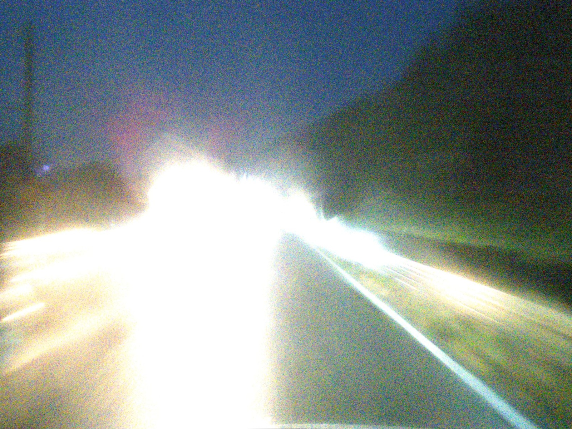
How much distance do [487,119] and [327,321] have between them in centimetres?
1593

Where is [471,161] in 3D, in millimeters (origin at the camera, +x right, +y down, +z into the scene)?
(6778, -1830, 20998)

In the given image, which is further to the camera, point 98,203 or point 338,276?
point 98,203

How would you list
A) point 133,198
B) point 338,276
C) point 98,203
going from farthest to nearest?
point 133,198 > point 98,203 > point 338,276

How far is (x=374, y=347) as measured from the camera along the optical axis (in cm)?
688

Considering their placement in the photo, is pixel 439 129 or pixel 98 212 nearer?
pixel 98 212

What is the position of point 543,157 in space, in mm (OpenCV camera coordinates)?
(7107, -1494, 15810)

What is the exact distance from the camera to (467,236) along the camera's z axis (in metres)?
15.5

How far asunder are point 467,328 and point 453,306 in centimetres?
101

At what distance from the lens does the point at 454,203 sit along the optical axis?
2101cm

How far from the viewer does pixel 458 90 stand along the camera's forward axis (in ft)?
99.1

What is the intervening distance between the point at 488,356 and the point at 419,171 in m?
24.7

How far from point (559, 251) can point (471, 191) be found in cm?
1299

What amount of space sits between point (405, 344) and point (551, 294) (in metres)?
2.97

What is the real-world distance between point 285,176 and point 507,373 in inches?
2895

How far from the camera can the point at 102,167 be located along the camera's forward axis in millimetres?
24007

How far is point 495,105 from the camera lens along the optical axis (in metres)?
23.4

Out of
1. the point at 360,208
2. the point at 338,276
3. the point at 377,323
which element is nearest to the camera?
the point at 377,323

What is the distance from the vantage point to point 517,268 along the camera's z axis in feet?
35.0

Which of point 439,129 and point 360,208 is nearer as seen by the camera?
point 439,129

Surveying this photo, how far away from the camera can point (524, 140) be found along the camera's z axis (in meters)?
17.8

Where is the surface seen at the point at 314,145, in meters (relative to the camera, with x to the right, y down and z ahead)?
(3.89, -8.92, 78.26)

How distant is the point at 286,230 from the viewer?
78.7 m
